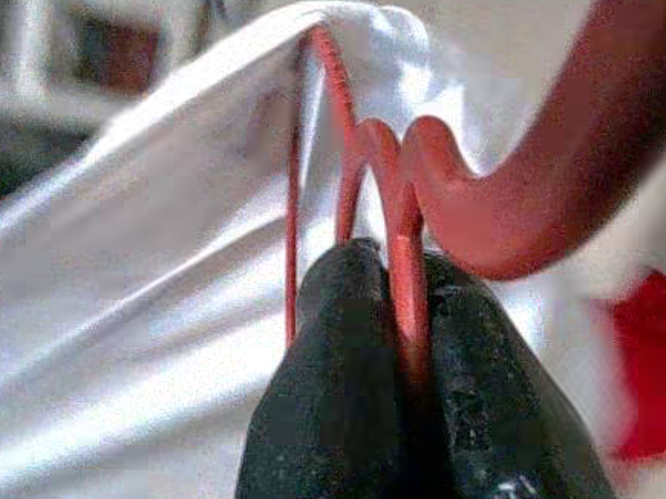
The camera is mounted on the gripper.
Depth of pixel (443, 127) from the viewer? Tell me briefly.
Pixel (443, 127) sits about 6.5 cm away.
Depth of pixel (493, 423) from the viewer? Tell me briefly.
Pixel (493, 423) sits about 5.9 cm away.
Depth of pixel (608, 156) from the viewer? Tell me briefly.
Pixel (608, 156) sits about 5.7 cm away.
